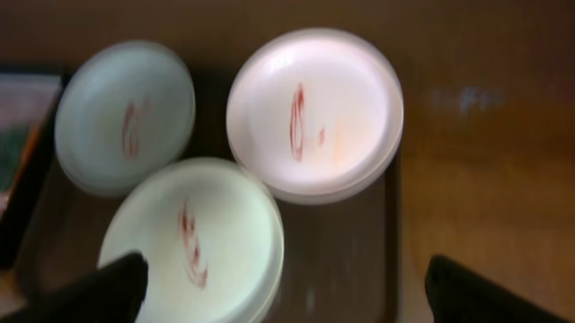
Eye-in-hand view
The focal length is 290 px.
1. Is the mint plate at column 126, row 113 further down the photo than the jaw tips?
no
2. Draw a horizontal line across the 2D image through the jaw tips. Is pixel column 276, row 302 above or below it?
below
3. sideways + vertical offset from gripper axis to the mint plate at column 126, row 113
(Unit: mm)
213 mm left, then 32 mm down
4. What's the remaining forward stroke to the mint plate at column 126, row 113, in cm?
30.4 cm
